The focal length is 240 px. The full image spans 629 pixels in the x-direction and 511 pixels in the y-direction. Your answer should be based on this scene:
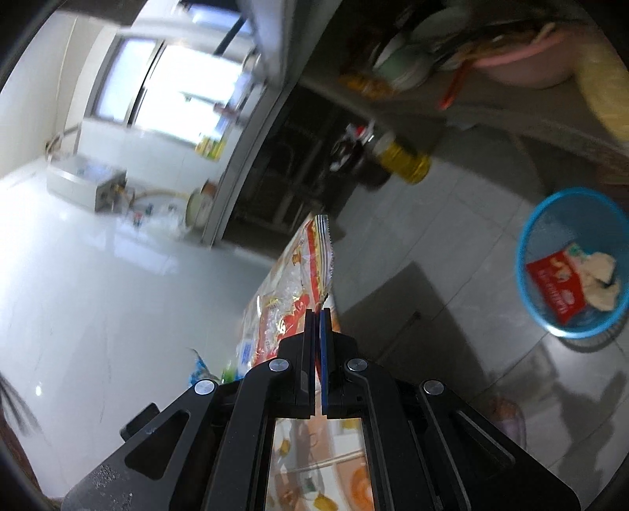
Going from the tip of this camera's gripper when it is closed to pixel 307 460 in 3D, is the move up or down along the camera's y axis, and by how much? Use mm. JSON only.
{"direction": "down", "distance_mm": 200}

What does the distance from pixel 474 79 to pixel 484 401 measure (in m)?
0.73

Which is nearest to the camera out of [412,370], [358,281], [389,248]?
[412,370]

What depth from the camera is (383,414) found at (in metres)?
0.05

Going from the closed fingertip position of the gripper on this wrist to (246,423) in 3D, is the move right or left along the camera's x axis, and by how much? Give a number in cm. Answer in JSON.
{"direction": "left", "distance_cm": 2.0}

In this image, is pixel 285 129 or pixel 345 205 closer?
pixel 285 129

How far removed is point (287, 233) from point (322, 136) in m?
0.77

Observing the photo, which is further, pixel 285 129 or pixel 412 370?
pixel 285 129

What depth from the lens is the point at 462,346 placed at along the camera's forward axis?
22.00 inches

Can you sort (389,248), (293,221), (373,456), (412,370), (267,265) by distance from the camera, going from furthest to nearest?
(293,221) > (267,265) > (389,248) > (412,370) > (373,456)

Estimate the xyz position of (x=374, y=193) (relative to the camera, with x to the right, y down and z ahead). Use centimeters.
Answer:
(29.9, -36.4, 128.8)

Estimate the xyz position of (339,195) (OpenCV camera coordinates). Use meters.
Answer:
(0.129, -0.442, 1.621)

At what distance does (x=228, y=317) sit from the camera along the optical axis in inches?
38.25

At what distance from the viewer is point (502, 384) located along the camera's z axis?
40.1 centimetres

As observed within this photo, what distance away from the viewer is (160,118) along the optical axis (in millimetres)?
1374

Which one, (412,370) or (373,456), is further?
(412,370)

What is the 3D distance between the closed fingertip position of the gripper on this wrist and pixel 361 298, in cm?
99.2

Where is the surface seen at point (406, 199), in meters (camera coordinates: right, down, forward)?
(0.385, -0.271, 1.016)

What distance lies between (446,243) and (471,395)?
489 mm

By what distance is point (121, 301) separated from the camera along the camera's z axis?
0.70 m

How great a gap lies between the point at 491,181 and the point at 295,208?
1.36m

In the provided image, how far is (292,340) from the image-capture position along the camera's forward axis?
0.10m

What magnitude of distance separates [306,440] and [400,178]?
114.7 cm

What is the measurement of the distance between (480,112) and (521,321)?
483 millimetres

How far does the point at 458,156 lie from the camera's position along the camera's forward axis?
766mm

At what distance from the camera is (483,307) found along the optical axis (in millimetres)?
540

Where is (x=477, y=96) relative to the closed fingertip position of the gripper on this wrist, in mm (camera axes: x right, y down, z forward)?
(283, -332, 164)
